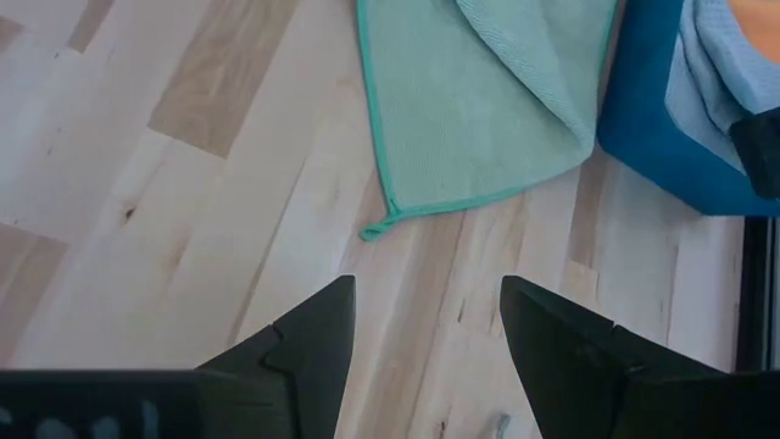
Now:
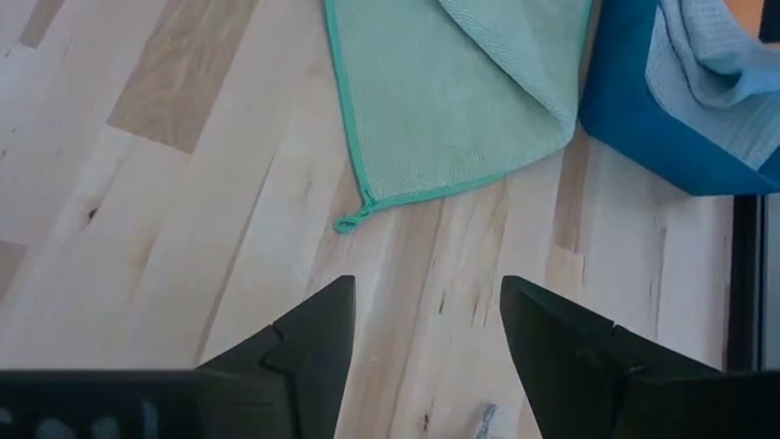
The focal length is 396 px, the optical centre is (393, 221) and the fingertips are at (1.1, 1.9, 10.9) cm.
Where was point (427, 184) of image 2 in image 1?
[449, 196]
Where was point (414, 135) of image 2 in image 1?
[439, 148]
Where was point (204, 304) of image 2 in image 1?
[232, 306]
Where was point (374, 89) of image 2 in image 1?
[402, 101]
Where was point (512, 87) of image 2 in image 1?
[534, 104]
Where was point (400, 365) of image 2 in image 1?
[419, 372]
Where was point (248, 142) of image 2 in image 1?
[279, 149]
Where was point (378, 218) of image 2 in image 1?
[402, 227]
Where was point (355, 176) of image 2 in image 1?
[381, 185]
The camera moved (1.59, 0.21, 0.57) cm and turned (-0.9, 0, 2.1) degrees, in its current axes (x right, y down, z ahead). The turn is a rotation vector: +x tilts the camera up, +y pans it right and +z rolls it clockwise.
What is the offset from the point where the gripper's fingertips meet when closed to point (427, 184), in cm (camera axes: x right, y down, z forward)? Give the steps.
Match in image 1: (449, 196)
Lens distortion: small
Without the rotation = (449, 196) rotated by (0.9, 0, -2.1) degrees = (448, 188)
Parallax in x = 448 - 427 = 21 px
Pixels from centre = 448 - 393 = 55 px
Depth = (focal length * move right - pixels from centre * move ahead) / parallax = (396 * 1.59 - 55 * 0.57) / 21 = (629.64 - 31.35) / 21 = 598.29 / 21 = 28.5 cm
Right of the camera = (x - centre x) * depth / focal length = (427 - 393) * 28.5 / 396 = 2.4 cm
Down from the camera = (y - centre y) * depth / focal length = (184 - 221) * 28.5 / 396 = -2.7 cm
Offset = (right, down, depth) - fingertips = (2.4, -2.7, 28.5) - (1.1, 1.9, 10.9) = (1.3, -4.6, 17.6) cm
Would the fingertips close on that exact spot? no
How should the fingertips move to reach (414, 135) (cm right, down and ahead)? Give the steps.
Match in image 1: (439, 148)
Lens distortion: small
Without the rotation = (439, 148) rotated by (0.9, 0, -2.1) degrees = (436, 140)
Parallax in x = 436 - 414 = 22 px
Pixels from centre = 436 - 393 = 43 px
Depth = (focal length * move right - pixels from centre * move ahead) / parallax = (396 * 1.59 - 43 * 0.57) / 22 = (629.64 - 24.51) / 22 = 605.13 / 22 = 27.5 cm
Right of the camera = (x - centre x) * depth / focal length = (414 - 393) * 27.5 / 396 = 1.5 cm
Down from the camera = (y - centre y) * depth / focal length = (135 - 221) * 27.5 / 396 = -6.0 cm
Offset = (right, down, depth) - fingertips = (1.5, -6.0, 27.5) - (1.1, 1.9, 10.9) = (0.4, -7.9, 16.6) cm
Would the fingertips close on that exact spot? no
